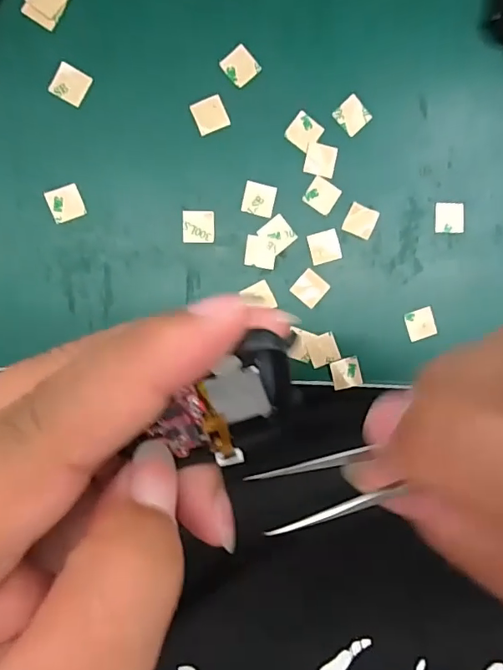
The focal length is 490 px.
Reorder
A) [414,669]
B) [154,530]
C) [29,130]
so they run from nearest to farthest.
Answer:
[154,530]
[414,669]
[29,130]

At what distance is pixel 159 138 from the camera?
0.238 m

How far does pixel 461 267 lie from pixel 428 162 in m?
0.057

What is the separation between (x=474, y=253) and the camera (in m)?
0.262

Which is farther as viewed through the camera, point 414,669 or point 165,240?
point 165,240

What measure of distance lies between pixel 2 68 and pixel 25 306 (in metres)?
0.109

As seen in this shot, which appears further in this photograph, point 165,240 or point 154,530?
point 165,240

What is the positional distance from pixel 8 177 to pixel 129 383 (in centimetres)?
18.8

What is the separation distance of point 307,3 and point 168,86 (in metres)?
0.080

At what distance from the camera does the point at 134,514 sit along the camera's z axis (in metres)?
0.108

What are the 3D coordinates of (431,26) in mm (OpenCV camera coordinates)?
(90, -155, 248)

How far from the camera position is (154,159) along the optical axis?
0.238 m

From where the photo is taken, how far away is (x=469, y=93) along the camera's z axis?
255mm

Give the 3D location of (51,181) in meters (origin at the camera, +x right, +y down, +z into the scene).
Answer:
(-0.094, -0.072, 0.233)

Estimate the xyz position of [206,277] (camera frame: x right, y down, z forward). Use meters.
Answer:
(-0.022, -0.028, 0.245)

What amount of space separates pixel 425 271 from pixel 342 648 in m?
0.177

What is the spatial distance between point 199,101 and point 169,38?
0.032 meters

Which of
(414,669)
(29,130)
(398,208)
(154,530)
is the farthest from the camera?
(398,208)

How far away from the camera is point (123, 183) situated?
23.6cm

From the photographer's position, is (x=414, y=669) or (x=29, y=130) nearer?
(x=414, y=669)

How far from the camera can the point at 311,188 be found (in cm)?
24.9

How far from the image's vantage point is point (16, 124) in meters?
0.229

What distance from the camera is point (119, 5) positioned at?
0.759ft
